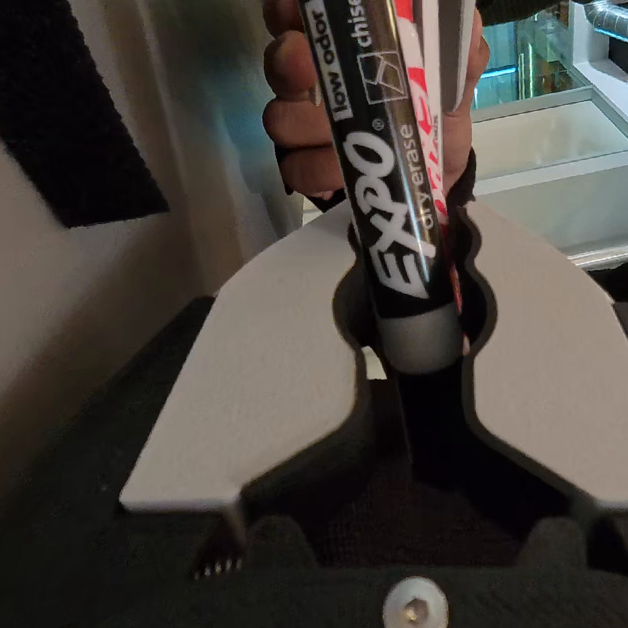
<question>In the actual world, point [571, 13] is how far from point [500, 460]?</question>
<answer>It comes to 4.905 m.</answer>
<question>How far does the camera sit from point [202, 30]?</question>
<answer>It's 0.227 m away.</answer>
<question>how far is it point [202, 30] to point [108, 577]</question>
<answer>Around 0.219 m, point to point.</answer>
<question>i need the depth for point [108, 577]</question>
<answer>About 0.066 m from the camera.</answer>
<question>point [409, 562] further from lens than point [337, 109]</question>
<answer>Yes.</answer>
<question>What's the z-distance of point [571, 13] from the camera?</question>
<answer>Maybe 3.779 m.</answer>
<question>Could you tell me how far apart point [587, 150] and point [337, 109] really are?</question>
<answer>That's roughly 3.793 m.</answer>
